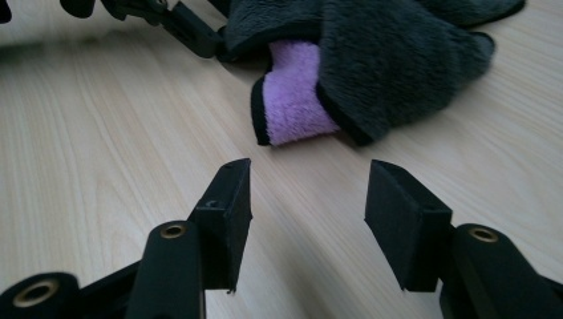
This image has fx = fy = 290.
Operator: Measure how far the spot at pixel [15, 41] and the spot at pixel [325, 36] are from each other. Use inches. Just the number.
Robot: 12.8
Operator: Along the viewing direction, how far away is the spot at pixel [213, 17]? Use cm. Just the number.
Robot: 26.8
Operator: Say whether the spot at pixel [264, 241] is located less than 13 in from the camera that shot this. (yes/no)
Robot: Yes.
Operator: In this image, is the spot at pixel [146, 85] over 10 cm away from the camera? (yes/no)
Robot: Yes.
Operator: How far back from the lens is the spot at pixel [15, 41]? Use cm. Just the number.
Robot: 28.5
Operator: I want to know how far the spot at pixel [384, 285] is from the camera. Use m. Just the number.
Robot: 0.123
